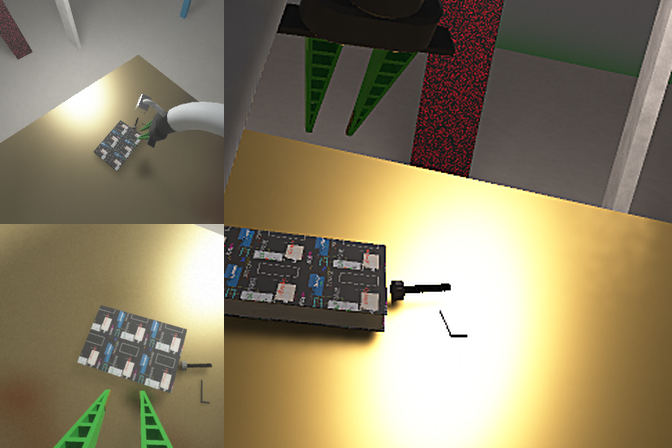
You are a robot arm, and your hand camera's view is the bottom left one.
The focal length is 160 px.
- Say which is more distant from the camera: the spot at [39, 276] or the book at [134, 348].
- The spot at [39, 276].
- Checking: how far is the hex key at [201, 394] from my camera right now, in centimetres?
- 28 centimetres.
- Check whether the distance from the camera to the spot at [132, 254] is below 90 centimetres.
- Yes.
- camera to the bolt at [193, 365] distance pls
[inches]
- 11 inches.
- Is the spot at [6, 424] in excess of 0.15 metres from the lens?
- Yes.
